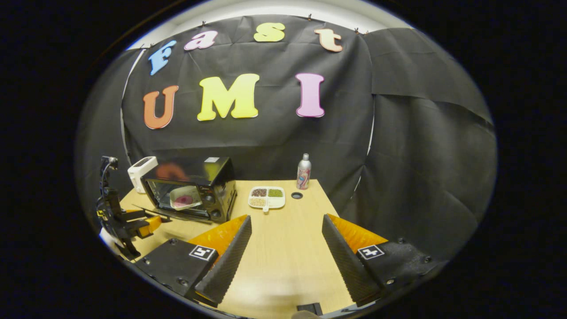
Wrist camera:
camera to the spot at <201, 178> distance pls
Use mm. 380
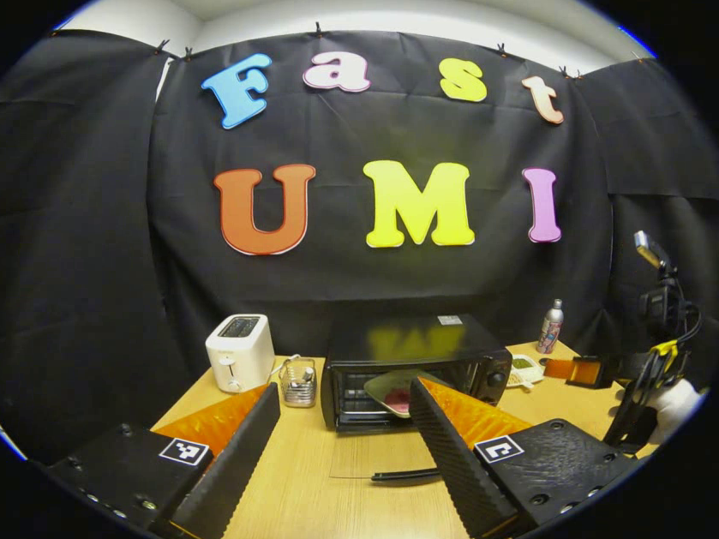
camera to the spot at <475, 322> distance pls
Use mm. 527
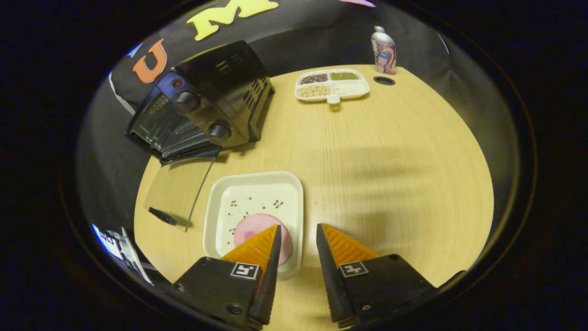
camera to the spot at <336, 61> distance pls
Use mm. 354
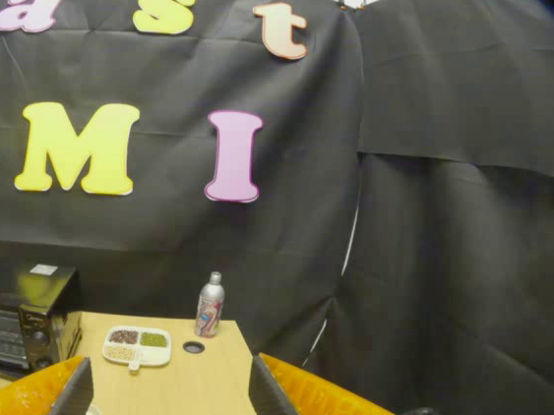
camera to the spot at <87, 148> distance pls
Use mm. 707
